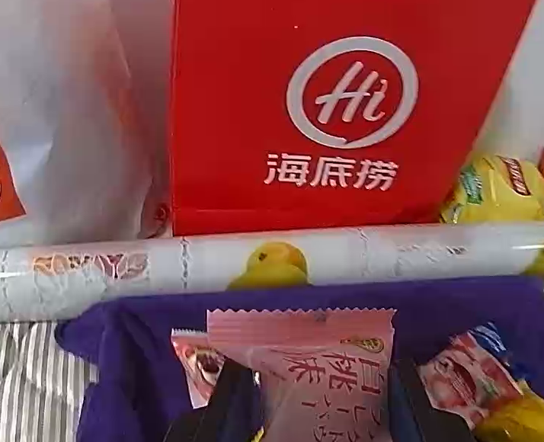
Is point <458, 429> farther from the camera than point <141, 414>? Reply YES or NO.

NO.

Give the 3D distance separating point <141, 414> and point <210, 66>. Measure in inches. Round it. Don't use digits.

Eight inches.

Work out how much farther point <242, 141> lies from the camera than point <210, 66> does. Measure in inches. Round it. Don't use digits.

Two inches.

What is the distance between the camera and point <91, 15> in inches? Round it. Don't use digits.

Ten inches.

Say the depth of point <56, 438>. Measure in inches. Round it. Don't use digits.

Ten inches.

